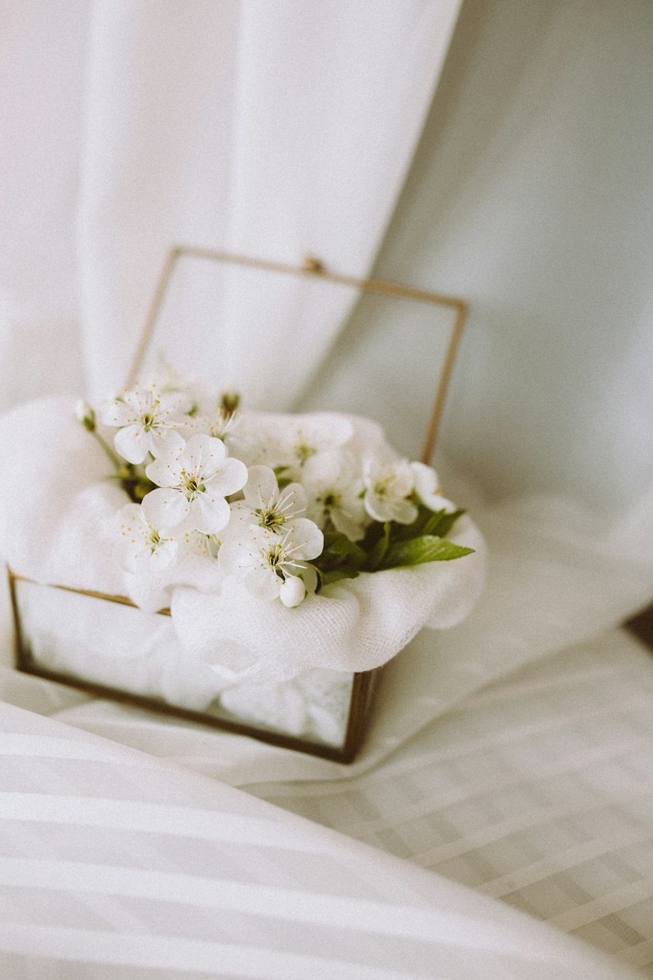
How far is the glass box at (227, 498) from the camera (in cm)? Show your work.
Endpoints: (240, 258), (243, 735)
Actual size ≈ 19.3 cm
Size in the image = √((243 − 240)² + (735 − 258)²) = 477 px
Focal length ≈ 1340 px
Distance from the camera = focal length × actual size ÷ size in the image = 1340 × 19.3 ÷ 477 = 54.2 cm
